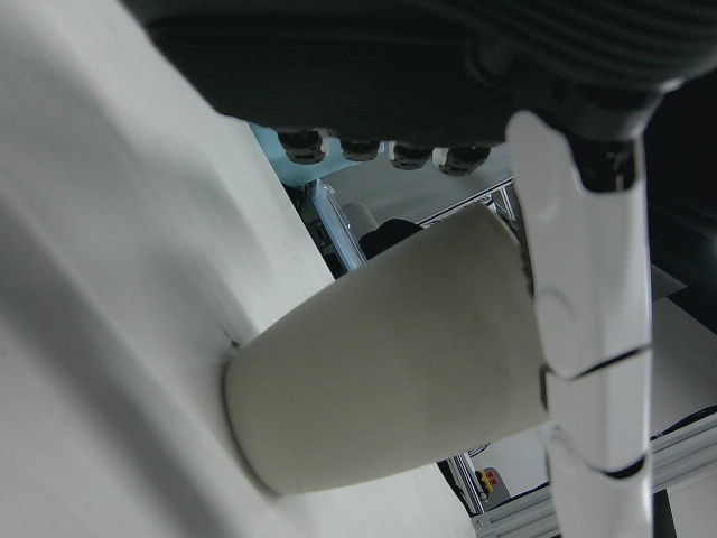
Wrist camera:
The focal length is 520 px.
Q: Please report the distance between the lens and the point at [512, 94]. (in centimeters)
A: about 7.9 cm
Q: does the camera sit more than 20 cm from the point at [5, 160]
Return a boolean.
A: false
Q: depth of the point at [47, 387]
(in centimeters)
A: about 10.3 cm
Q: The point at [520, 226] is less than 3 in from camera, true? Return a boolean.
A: false
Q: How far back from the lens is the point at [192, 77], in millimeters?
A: about 84 mm
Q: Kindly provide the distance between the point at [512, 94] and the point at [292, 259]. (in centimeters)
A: about 31.8 cm
